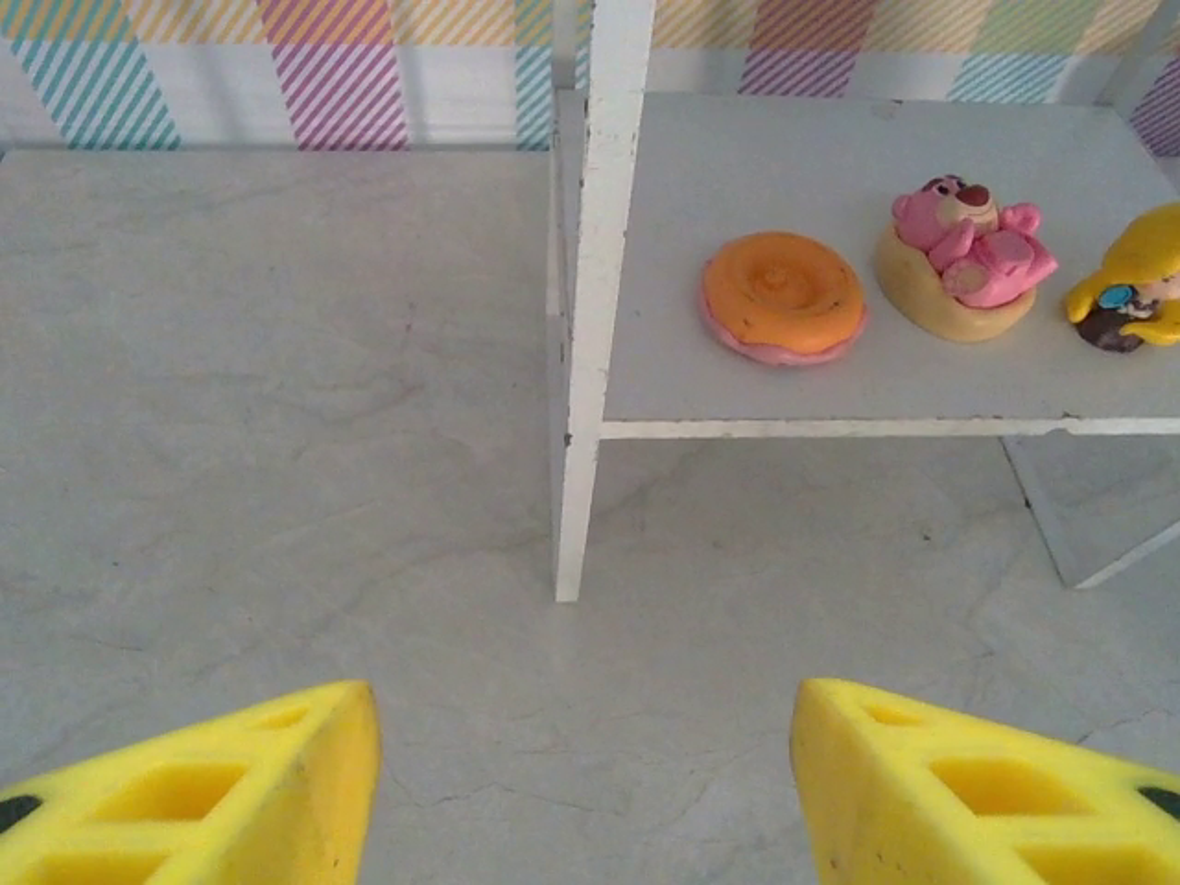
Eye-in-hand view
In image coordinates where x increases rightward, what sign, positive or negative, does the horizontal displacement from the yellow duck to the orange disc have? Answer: negative
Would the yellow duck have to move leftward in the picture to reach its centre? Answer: yes
